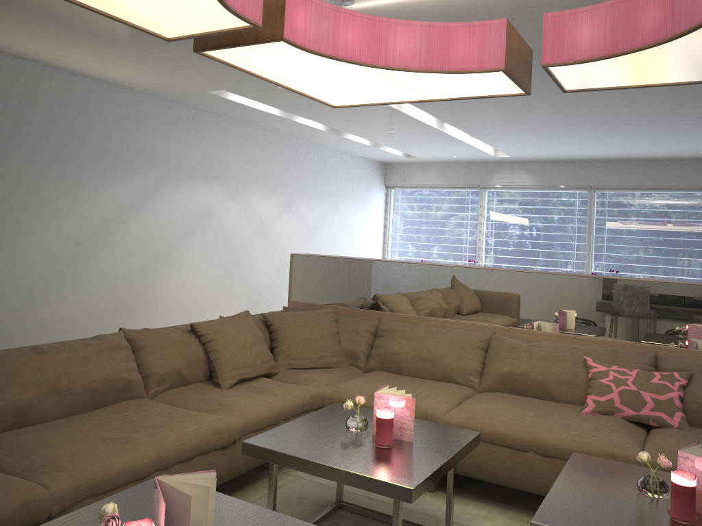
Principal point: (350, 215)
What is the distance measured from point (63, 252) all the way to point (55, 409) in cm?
357

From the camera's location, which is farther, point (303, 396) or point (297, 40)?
point (303, 396)

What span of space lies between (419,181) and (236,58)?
8.29 meters

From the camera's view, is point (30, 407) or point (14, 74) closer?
point (30, 407)

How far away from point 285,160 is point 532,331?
5.59 m

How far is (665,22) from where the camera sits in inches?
83.7

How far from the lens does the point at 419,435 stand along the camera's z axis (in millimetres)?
2306

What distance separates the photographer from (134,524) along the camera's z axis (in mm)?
1272

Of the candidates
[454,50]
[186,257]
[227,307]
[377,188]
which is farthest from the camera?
[377,188]

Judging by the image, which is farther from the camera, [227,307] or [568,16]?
[227,307]

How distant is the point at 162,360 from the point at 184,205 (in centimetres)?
420

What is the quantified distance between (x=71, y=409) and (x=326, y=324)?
1.52 meters

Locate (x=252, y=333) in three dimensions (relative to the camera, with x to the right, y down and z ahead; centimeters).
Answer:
(-52, 62, 319)

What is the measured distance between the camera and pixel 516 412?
274 cm

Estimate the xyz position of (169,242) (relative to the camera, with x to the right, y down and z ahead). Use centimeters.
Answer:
(-198, 29, 661)

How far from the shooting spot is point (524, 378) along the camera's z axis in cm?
300

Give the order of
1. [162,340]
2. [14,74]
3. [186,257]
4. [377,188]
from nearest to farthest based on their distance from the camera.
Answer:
1. [162,340]
2. [14,74]
3. [186,257]
4. [377,188]

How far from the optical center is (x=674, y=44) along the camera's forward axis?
218 centimetres

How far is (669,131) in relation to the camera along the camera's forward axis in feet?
22.2

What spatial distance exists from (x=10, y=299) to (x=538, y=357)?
14.2 ft

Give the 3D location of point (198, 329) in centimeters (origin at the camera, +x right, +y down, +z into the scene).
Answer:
(-75, 56, 298)

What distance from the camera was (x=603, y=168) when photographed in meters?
9.27

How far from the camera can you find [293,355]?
3359mm
